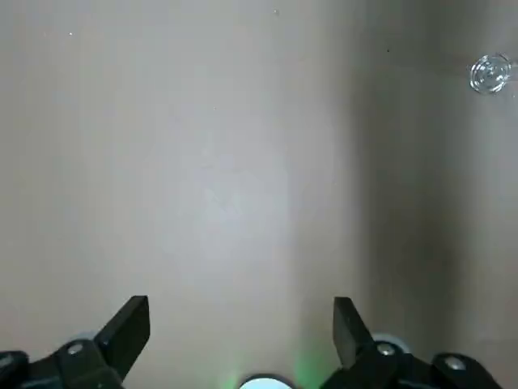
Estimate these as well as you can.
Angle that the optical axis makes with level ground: 74°
